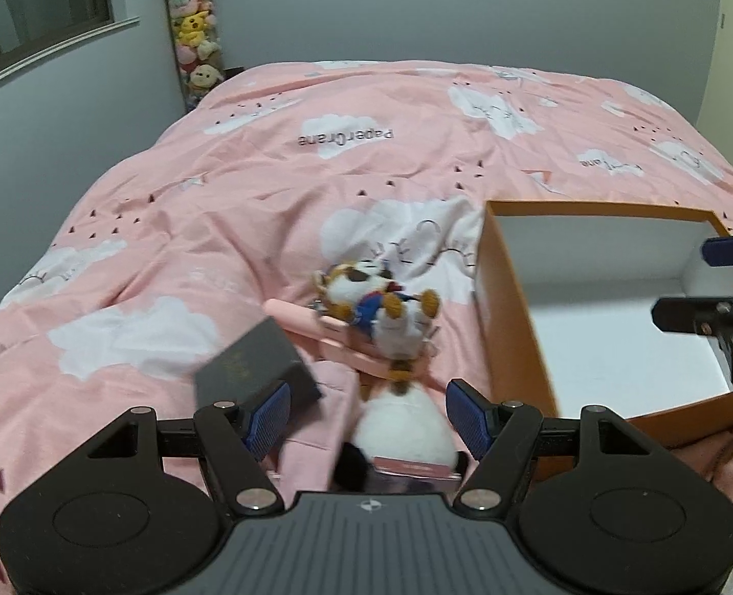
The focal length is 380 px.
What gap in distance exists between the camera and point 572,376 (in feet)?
1.055

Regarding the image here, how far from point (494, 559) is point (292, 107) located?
2.525 ft

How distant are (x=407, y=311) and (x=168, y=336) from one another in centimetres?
18.5

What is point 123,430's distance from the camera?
80 mm

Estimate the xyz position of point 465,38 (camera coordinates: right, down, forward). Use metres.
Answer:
(0.514, -1.358, 1.617)

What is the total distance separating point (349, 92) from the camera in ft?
2.305

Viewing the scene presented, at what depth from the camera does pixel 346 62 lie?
3.579 feet

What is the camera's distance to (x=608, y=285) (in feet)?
1.231

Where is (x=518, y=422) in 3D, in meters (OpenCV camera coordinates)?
(0.039, 0.032, 0.089)

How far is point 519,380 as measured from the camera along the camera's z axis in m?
0.244

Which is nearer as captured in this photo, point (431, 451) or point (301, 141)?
point (431, 451)

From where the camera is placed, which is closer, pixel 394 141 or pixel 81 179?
pixel 394 141

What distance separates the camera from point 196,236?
14.59 inches

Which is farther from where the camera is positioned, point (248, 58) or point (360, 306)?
point (248, 58)

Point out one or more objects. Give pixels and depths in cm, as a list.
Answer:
- small black box [253, 362]: 22.6 cm
- bed [276, 181]: 49.5 cm
- soft calico cat toy [381, 309]: 29.0 cm

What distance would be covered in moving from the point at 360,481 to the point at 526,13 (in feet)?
7.160

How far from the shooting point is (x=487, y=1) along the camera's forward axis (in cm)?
145.0

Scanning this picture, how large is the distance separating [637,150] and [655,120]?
0.352 meters
